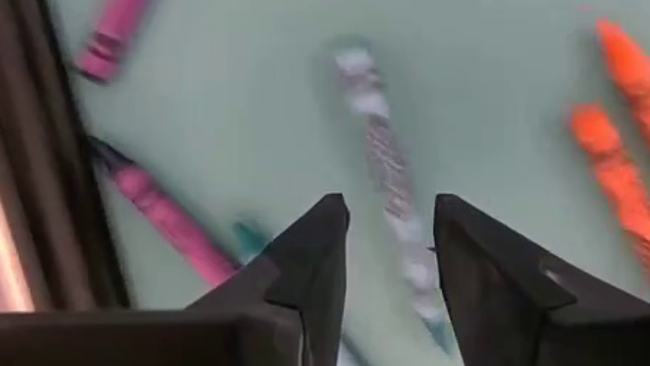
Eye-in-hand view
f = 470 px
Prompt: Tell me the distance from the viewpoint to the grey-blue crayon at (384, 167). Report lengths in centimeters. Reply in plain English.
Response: I'd estimate 12.0 cm.

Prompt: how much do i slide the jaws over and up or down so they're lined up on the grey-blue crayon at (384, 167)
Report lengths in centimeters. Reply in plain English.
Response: Correction is 0.0 cm left and 0.7 cm up.

